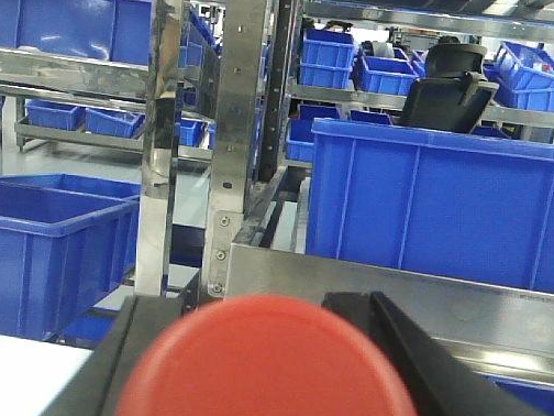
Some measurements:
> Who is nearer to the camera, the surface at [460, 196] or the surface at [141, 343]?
The surface at [141, 343].
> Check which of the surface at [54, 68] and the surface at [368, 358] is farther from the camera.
The surface at [54, 68].
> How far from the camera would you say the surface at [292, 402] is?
Approx. 7.4 centimeters.
